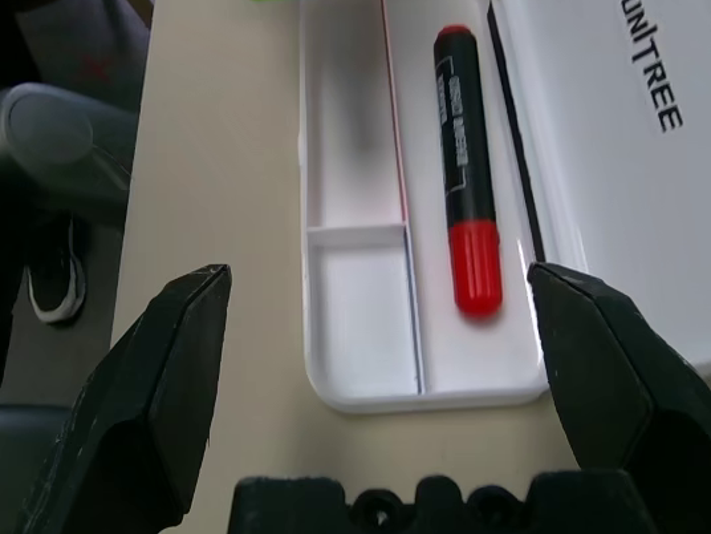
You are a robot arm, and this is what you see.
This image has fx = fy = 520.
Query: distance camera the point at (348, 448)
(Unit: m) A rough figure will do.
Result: 0.18 m
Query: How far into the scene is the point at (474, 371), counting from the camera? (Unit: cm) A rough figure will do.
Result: 18 cm
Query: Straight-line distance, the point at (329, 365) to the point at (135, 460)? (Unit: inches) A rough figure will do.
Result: 4 in
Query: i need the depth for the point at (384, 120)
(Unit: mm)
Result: 218 mm
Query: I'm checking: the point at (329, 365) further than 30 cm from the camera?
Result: No
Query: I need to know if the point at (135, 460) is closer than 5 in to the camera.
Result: Yes
